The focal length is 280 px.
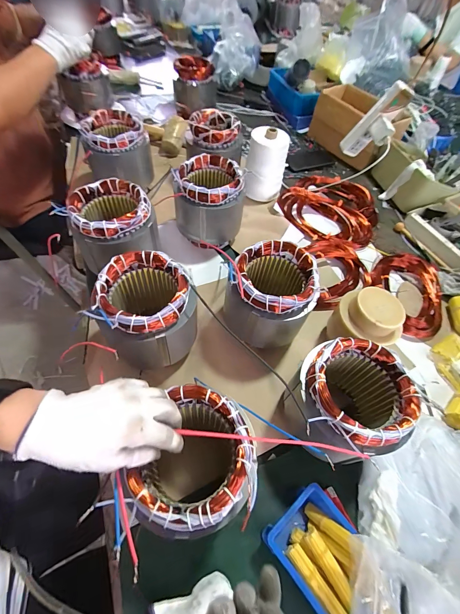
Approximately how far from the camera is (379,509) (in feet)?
1.338

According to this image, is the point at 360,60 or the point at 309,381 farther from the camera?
the point at 360,60

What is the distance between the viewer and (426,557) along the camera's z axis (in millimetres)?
382

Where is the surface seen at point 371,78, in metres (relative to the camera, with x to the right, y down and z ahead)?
(0.513, -0.828, 1.034)

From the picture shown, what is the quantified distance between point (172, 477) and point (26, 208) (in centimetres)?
108.2

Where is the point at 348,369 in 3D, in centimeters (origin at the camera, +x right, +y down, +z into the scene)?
(19.0, 10.0, 45.8)

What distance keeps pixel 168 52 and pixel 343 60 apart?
957 millimetres

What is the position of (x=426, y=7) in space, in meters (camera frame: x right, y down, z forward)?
(1.239, -1.879, 1.790)

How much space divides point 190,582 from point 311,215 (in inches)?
32.44

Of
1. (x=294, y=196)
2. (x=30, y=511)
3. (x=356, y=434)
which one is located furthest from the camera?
(x=294, y=196)

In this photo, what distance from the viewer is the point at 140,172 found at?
2.916ft

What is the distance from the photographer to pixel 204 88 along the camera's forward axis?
104.3 cm

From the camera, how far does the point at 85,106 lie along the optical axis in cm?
97.3

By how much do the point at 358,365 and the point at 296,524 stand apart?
242 mm

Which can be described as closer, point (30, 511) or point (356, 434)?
point (356, 434)

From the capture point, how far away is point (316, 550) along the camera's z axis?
36.0 cm

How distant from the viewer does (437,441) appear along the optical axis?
456 mm

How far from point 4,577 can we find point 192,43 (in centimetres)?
223.0

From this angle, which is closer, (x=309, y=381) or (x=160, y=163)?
(x=309, y=381)

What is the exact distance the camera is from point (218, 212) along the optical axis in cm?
61.1

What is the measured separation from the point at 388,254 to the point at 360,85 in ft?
2.491

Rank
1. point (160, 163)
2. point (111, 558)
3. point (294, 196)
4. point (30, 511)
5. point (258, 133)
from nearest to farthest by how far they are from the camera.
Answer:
point (111, 558), point (30, 511), point (258, 133), point (294, 196), point (160, 163)

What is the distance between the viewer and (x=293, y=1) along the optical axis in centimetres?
184.0
